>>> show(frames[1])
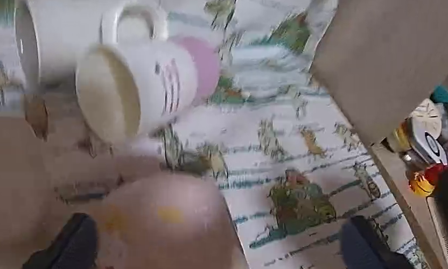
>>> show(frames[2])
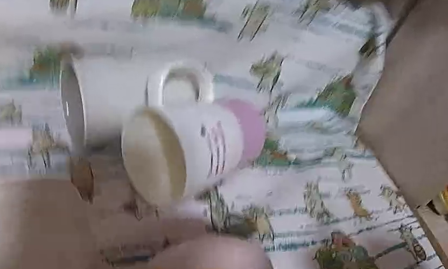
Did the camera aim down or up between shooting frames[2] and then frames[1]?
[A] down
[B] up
[A]
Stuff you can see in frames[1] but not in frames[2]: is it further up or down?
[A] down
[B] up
[A]
